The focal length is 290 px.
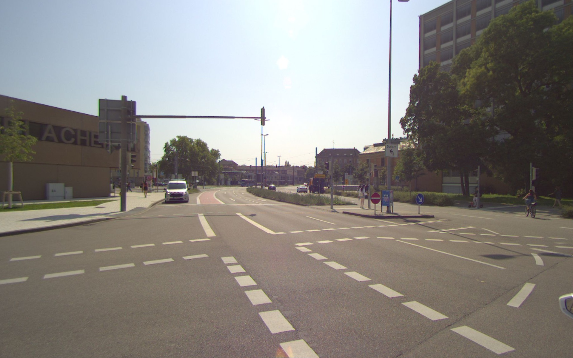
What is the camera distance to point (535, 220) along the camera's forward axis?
14698 millimetres

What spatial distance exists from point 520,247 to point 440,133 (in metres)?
27.0

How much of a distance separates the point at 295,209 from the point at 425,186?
4243cm

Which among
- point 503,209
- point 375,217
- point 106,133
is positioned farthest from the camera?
point 503,209

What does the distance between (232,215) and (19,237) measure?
7061mm

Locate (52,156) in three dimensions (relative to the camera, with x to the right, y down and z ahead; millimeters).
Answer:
(-19903, -1980, 24757)

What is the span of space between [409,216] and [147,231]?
1201 cm

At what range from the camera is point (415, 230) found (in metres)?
10.2

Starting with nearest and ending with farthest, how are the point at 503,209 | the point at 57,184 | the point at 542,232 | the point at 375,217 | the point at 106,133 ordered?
the point at 542,232
the point at 375,217
the point at 106,133
the point at 503,209
the point at 57,184

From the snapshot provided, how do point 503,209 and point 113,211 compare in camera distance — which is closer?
point 113,211

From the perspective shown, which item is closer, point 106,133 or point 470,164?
point 106,133

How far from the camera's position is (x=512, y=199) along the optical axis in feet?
92.4

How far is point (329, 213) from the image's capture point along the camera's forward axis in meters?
15.4

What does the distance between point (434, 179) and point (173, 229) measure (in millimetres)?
50569

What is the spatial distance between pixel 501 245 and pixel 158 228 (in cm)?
966

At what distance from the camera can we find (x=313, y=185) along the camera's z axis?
59.7 m

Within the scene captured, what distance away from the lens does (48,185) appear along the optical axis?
24.0 m

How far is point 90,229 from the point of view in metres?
9.09

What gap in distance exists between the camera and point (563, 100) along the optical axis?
92.5ft

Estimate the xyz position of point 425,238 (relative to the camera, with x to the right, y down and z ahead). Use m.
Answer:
(3.93, 1.58, 8.46)

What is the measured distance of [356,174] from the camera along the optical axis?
43.8m

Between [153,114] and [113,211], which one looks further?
[153,114]

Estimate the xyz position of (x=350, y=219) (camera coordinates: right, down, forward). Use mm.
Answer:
(2721, 1604, 12909)
